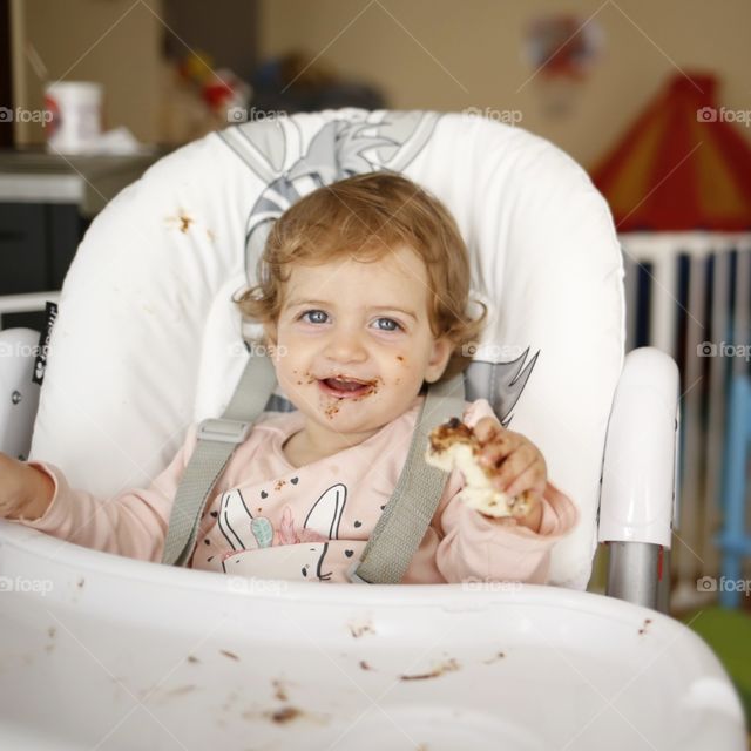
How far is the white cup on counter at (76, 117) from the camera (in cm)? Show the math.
Endpoints: (73, 80), (73, 153)
True size ≈ 12.6 cm
Size in pixels = 153 - 80 = 73 px
Focal length ≈ 1030 px
Distance from the camera = focal length × true size / size in pixels = 1030 × 12.6 / 73 = 177.8 cm
